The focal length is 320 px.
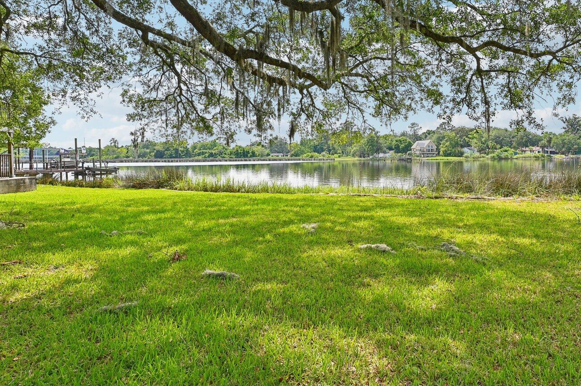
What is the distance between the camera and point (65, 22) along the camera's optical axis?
9.04 meters

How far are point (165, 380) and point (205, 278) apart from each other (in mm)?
1440

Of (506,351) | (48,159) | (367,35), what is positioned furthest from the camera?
(48,159)

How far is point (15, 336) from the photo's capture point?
2477mm

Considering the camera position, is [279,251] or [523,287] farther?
[279,251]

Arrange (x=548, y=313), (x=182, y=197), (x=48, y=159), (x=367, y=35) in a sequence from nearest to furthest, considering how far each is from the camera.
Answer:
(x=548, y=313) < (x=367, y=35) < (x=182, y=197) < (x=48, y=159)

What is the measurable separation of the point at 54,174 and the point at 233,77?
72.7 ft

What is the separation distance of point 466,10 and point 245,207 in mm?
6759

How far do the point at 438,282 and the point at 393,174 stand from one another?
63.4ft

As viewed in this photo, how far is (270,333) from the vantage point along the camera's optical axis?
2.25m

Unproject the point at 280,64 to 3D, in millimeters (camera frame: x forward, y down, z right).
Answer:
(7512, -3065, -146)

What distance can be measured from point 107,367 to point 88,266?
7.02 feet

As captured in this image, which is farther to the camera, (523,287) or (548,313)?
(523,287)

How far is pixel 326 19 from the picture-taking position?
7009mm

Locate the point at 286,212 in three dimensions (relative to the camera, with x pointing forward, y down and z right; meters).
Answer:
(7.01, 0.37, 0.02)

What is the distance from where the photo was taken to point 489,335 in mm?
2009

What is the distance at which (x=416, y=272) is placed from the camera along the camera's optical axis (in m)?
3.19

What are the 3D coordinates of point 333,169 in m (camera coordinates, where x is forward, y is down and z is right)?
(30.65, -2.44, 4.48)

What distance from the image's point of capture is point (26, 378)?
202cm

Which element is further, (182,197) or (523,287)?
(182,197)

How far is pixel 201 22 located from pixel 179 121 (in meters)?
4.08

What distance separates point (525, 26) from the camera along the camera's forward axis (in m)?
5.89

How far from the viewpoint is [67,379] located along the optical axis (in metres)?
1.98
